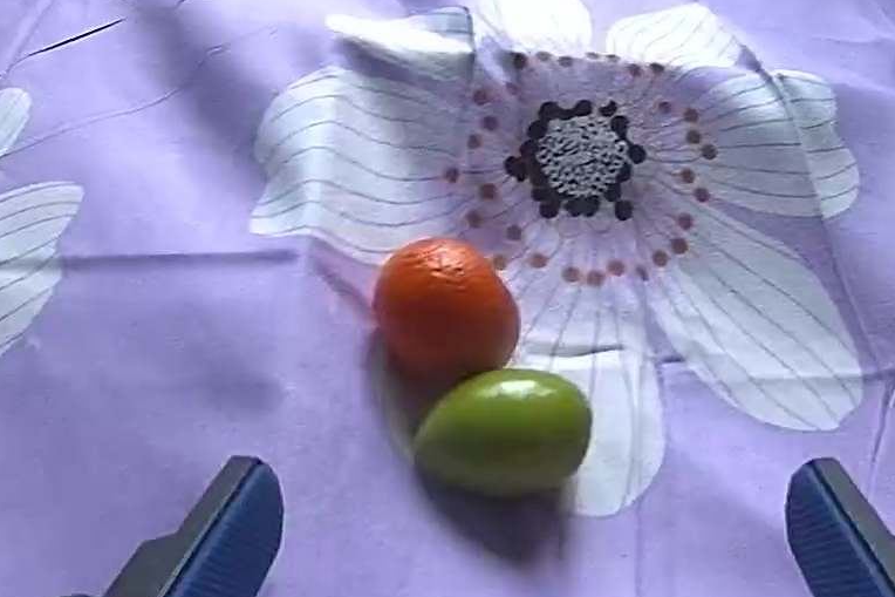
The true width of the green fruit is 43mm.
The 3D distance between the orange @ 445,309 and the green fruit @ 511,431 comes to 35mm.
